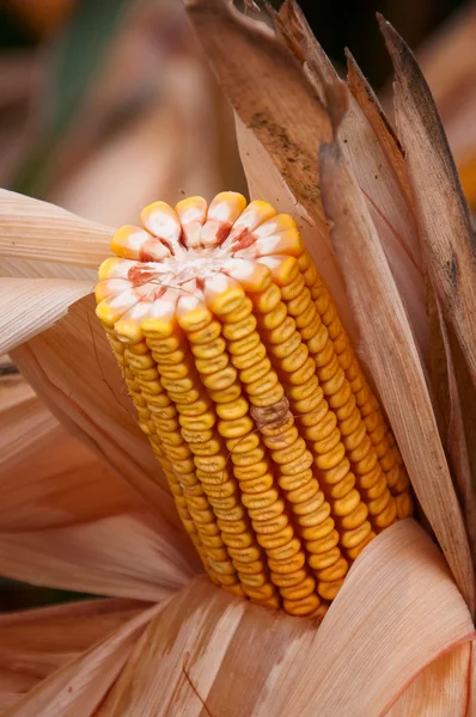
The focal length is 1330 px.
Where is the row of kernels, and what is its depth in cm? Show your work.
Pixel: (299, 452)
Edges: (273, 285), (328, 598)
Span in the image = sqrt((328 - 273)**2 + (598 - 285)**2) = 318 px
Actual span ~ 7.7 cm
Depth = focal length * actual span / span in the image = 1330 * 7.7 / 318 = 32.2 cm
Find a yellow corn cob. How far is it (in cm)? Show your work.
Pixel: (250, 397)
Edges: (164, 203), (333, 598)
Span in the image = sqrt((333 - 164)**2 + (598 - 203)**2) = 430 px
Actual span ~ 10.2 cm
Depth = focal length * actual span / span in the image = 1330 * 10.2 / 430 = 31.5 cm
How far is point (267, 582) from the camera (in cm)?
34.2
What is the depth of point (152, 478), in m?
0.375
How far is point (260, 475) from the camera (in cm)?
31.8
